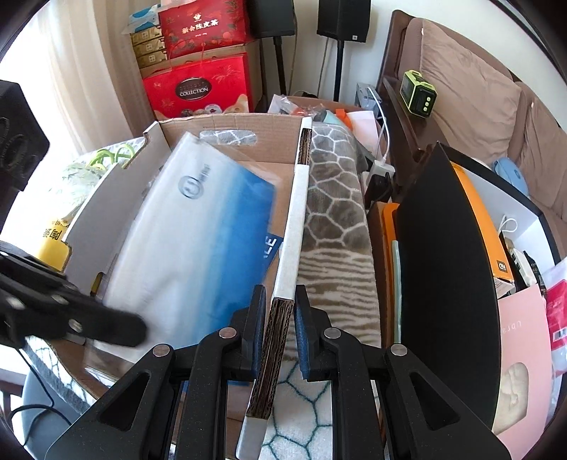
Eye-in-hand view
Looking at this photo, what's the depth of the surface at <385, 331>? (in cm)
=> 18.1cm
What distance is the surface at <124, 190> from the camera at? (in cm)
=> 17.4cm
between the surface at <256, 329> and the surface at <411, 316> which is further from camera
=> The surface at <411, 316>
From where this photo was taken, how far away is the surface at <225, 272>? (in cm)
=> 14.8cm
